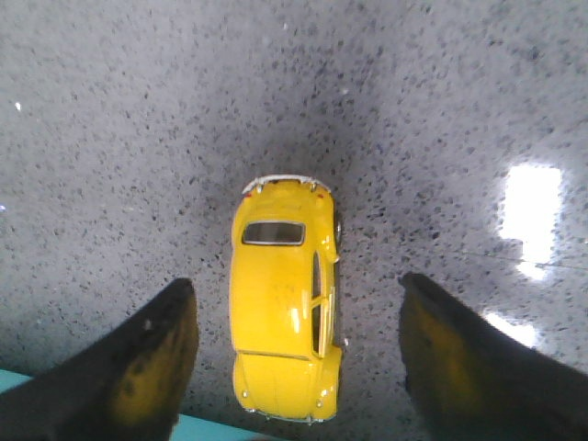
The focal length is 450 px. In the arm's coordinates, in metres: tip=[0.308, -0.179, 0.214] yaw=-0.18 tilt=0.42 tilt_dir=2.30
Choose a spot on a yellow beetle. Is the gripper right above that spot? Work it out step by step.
Yellow beetle: at (287, 230)
Going straight down, the gripper lands at: (356, 259)
Gap right in the image ≈ -0.022 m
Gap up in the image ≈ 0.016 m
Image right, in the arm's axes = (cos(yaw), sin(yaw)) = (cos(-0.18), sin(-0.18)) = (0.984, -0.179)
Image up, in the arm's axes = (-sin(yaw), cos(yaw)) = (0.179, 0.984)
Move = gap right × image right + gap up × image up = -0.022 × (0.984, -0.179) + 0.016 × (0.179, 0.984) = (-0.019, 0.020) m
Target = tip + move = (0.308, -0.179) + (-0.019, 0.020) = (0.289, -0.159) m
Distance to move = √((-0.019)² + 0.020²) = 0.028 m
Lined up (within 0.02 m)? 0.028 ≥ 0.02, so no
